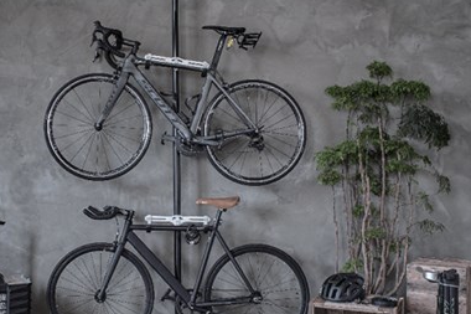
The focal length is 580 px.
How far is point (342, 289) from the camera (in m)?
3.463
